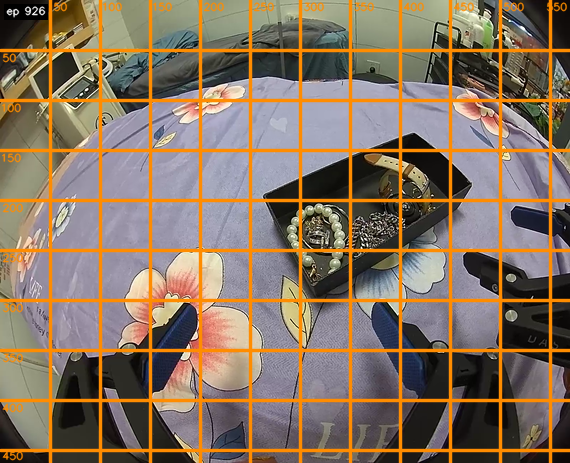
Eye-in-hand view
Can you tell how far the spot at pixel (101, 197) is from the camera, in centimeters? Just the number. 29.3
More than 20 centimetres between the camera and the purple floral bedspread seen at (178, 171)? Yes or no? yes
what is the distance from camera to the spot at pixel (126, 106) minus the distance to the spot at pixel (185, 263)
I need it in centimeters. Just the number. 86.4
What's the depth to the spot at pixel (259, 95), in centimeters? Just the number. 36.9
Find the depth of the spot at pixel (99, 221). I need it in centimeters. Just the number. 26.2
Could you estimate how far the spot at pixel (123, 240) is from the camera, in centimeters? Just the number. 23.4
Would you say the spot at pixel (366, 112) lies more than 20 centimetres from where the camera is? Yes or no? yes
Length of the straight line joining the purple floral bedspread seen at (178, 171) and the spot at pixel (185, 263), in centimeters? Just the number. 15.7
